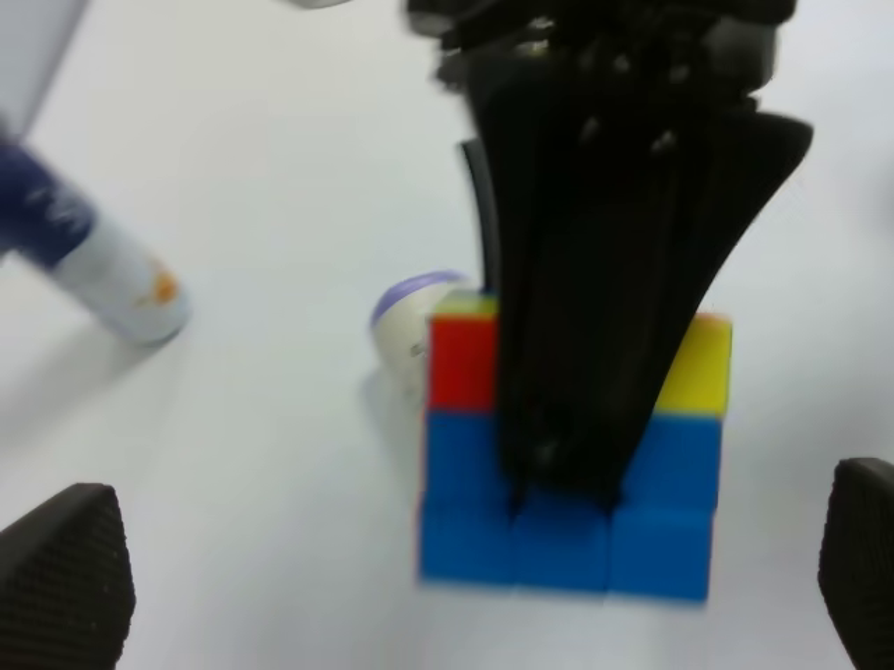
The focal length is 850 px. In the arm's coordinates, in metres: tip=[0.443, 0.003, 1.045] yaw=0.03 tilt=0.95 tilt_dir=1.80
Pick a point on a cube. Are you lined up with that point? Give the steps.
Cube: at (660, 554)
Where the gripper would land if it went straight down: (547, 609)
Gap right in the image ≈ 0.022 m
Gap up in the image ≈ 0.008 m
Image right, in the arm's axes = (cos(yaw), sin(yaw)) = (cos(0.03), sin(0.03)) = (1.000, 0.030)
Image up, in the arm's axes = (-sin(yaw), cos(yaw)) = (-0.030, 1.000)
Move = gap right · image right + gap up · image up = 0.022 · (1.000, 0.030) + 0.008 · (-0.030, 1.000) = (0.022, 0.009) m
New position = tip + move = (0.443, 0.003) + (0.022, 0.009) = (0.465, 0.012) m
Length of the move = √(0.022² + 0.009²) = 0.024 m
Lined up (within 0.02 m)? 0.024 ≥ 0.02, so no
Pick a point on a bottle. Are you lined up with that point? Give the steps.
Bottle: at (50, 224)
Where the gripper would land if it went straight down: (547, 609)
Gap right in the image ≈ -0.215 m
Gap up in the image ≈ 0.196 m
Image right, in the arm's axes = (cos(yaw), sin(yaw)) = (cos(0.03), sin(0.03)) = (1.000, 0.030)
Image up, in the arm's axes = (-sin(yaw), cos(yaw)) = (-0.030, 1.000)
Move = gap right · image right + gap up · image up = -0.215 · (1.000, 0.030) + 0.196 · (-0.030, 1.000) = (-0.221, 0.190) m
New position = tip + move = (0.443, 0.003) + (-0.221, 0.190) = (0.222, 0.193) m
Length of the move = √((-0.221)² + 0.190²) = 0.291 m
Lined up (within 0.02 m)? 0.291 ≥ 0.02, so no
